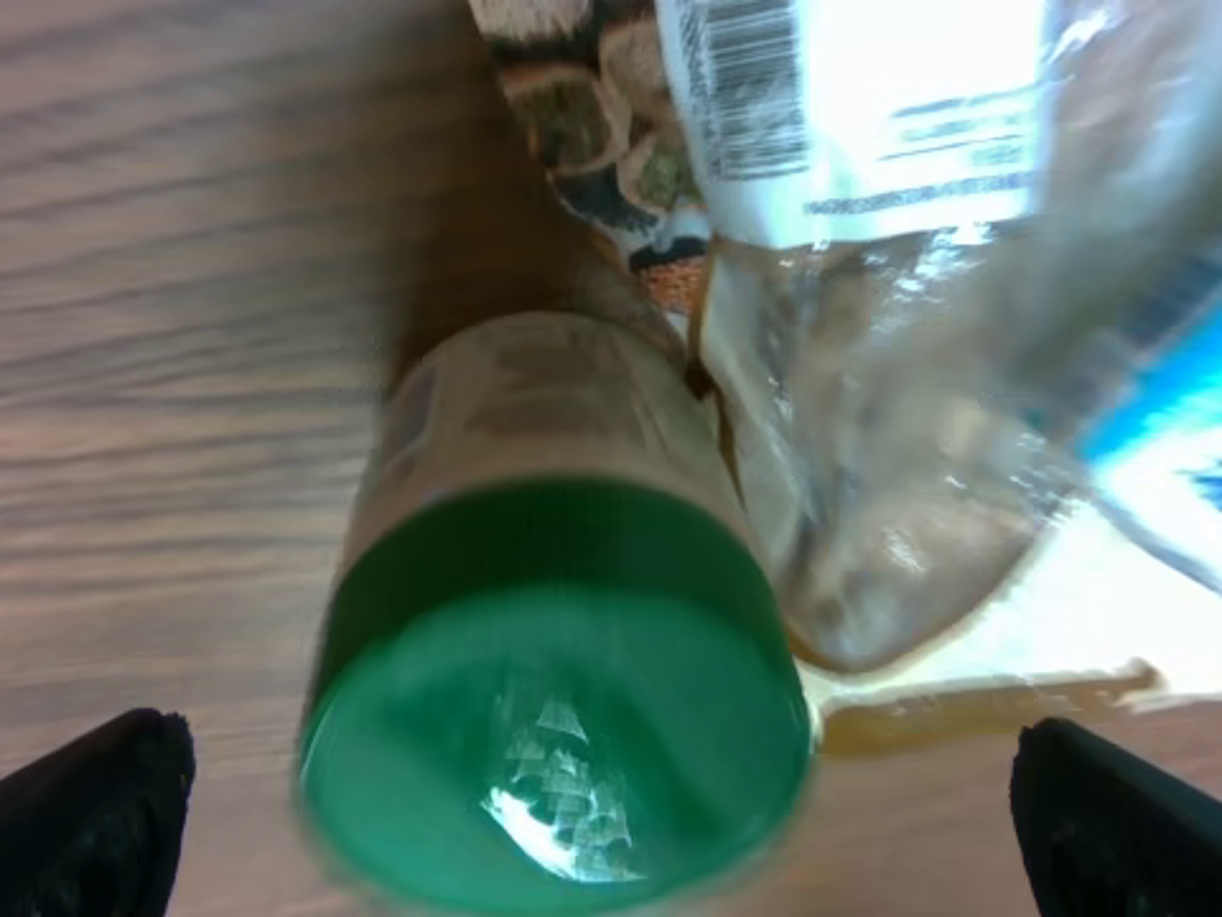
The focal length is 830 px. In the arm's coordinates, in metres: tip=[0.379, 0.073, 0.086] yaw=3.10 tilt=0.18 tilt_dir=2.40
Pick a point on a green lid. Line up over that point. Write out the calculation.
Green lid: pixel (556, 737)
Going straight down, the gripper lands at: (614, 743)
Gap right in the image ≈ -0.006 m
Gap up in the image ≈ 0.001 m
Image right, in the arm's axes = (cos(yaw), sin(yaw)) = (cos(3.10), sin(3.10)) = (-0.999, 0.042)
Image up, in the arm's axes = (-sin(yaw), cos(yaw)) = (-0.042, -0.999)
Move = gap right * image right + gap up * image up = -0.006 * (-0.999, 0.042) + 0.001 * (-0.042, -0.999) = (0.006, -0.001) m
Goal = tip + move = (0.379, 0.073) + (0.006, -0.001) = (0.385, 0.072) m
Length of the move = sqrt(0.006^2 + (-0.001)^2) = 0.006 m
Lined up before the move (within 0.02 m)? 0.006 < 0.02, so yes
